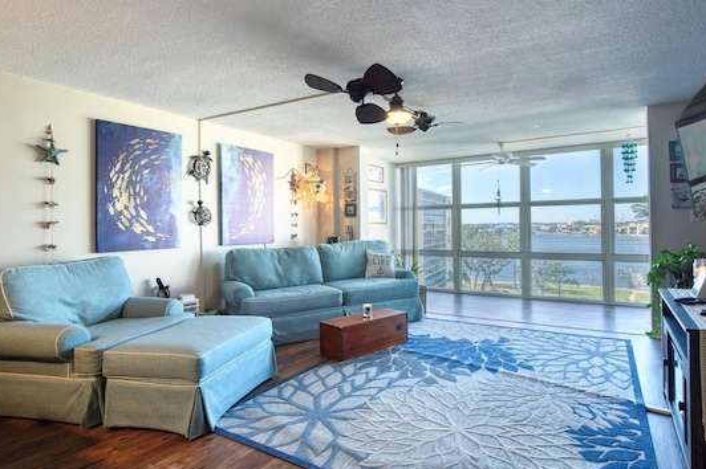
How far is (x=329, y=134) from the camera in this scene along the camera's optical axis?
529cm

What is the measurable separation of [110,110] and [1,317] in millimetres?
2051

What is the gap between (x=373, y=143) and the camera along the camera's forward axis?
5862mm

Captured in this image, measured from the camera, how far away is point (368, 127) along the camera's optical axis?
4917mm

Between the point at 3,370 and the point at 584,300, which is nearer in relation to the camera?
the point at 3,370

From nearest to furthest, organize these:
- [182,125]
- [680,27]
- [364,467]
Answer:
[364,467], [680,27], [182,125]

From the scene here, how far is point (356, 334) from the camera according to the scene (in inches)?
144

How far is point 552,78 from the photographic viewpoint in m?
3.28

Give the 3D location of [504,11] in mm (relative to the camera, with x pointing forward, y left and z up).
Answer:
(2238, -860, 1259)

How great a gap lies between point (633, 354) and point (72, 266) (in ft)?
15.7

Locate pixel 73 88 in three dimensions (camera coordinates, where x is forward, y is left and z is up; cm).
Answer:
(359, 239, 126)

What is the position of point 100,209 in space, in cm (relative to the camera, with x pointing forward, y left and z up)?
(377, 229, 22)

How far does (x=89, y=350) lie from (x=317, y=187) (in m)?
3.84

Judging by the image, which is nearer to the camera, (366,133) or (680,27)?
(680,27)

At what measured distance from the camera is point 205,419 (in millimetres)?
2406

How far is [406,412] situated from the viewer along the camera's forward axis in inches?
100

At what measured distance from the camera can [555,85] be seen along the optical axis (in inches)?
135

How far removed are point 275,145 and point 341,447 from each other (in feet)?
14.1

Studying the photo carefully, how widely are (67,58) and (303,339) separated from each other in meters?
3.09

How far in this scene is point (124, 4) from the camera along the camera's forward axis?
2.24m

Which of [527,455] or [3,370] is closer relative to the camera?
[527,455]

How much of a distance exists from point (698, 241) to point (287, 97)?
167 inches

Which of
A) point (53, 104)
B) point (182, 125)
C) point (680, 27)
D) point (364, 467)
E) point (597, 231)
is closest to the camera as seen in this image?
point (364, 467)
